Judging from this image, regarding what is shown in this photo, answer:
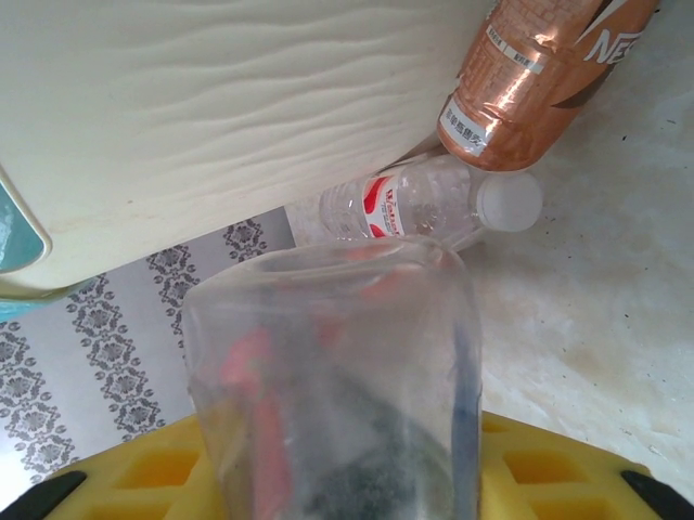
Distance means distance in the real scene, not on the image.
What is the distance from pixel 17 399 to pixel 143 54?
71.7 centimetres

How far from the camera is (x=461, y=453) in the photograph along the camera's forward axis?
0.229 ft

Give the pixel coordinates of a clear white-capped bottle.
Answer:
(434, 199)

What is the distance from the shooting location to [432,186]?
269 mm

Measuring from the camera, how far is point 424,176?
0.269m

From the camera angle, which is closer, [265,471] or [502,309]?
[265,471]

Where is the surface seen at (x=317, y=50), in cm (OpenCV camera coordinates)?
(-1.3, -9.4, 18.6)

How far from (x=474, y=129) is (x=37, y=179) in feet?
0.580

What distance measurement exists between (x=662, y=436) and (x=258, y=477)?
253 millimetres

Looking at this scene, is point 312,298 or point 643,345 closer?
point 312,298

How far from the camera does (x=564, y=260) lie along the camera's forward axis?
248 millimetres

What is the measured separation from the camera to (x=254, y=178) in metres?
0.215

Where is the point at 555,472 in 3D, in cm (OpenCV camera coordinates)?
(3.5, 3.5, 7.0)

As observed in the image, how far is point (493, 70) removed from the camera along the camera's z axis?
0.175m

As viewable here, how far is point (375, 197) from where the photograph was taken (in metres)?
0.296

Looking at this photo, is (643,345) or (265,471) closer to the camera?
(265,471)

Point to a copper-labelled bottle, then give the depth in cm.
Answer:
(531, 88), 17.1 cm

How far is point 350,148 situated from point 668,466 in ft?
0.811

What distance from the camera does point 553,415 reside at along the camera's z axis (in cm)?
29.9
